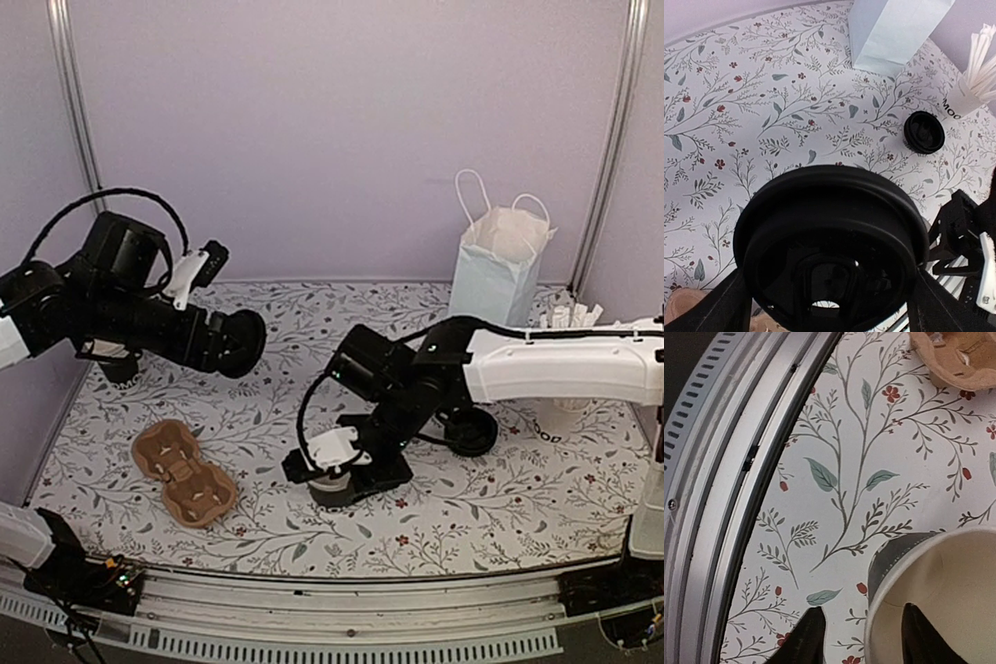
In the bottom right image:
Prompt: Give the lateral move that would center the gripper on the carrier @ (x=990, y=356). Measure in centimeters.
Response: Right by 12.5 centimeters.

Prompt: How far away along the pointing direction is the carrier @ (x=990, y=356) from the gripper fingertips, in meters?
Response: 0.151 meters.

